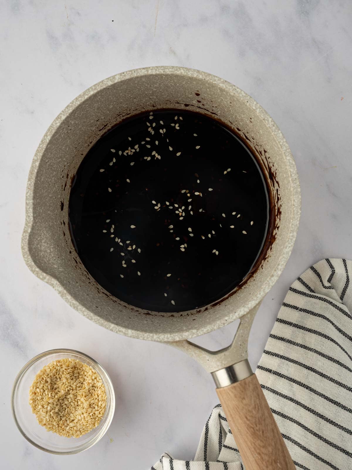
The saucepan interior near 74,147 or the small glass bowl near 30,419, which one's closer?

The saucepan interior.

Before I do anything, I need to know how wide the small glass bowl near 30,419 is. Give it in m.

Around 0.075 m.

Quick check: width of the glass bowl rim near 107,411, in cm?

Around 7.5 cm.

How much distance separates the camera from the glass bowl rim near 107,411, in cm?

Around 40.7 cm.

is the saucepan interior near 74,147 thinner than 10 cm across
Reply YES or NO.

NO.

